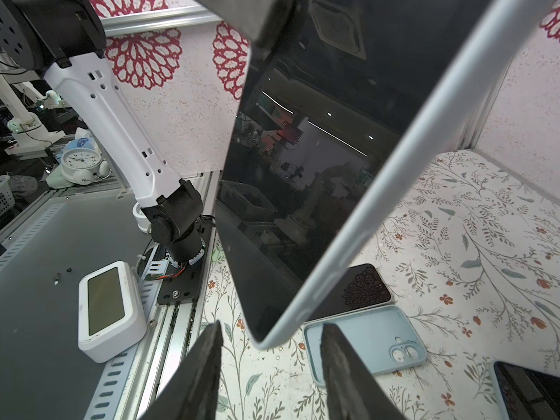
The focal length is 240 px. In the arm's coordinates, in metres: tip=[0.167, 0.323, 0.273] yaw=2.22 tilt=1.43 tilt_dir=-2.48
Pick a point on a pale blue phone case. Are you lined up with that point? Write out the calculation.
Pale blue phone case: pixel (380, 333)
Going straight down, the gripper lands at: (273, 338)
Gap right in the picture ≈ 0.128 m
Gap up in the picture ≈ 0.132 m
Picture right, in the arm's axes = (cos(yaw), sin(yaw)) = (cos(2.22), sin(2.22)) = (-0.605, 0.797)
Picture up, in the arm's axes = (-sin(yaw), cos(yaw)) = (-0.797, -0.605)
Move = gap right · picture right + gap up · picture up = 0.128 · (-0.605, 0.797) + 0.132 · (-0.797, -0.605) = (-0.183, 0.022) m
New position = tip + move = (0.167, 0.323) + (-0.183, 0.022) = (-0.016, 0.345) m
Length of the move = √((-0.183)² + 0.022²) = 0.184 m
Lined up (within 0.02 m)? 0.184 ≥ 0.02, so no
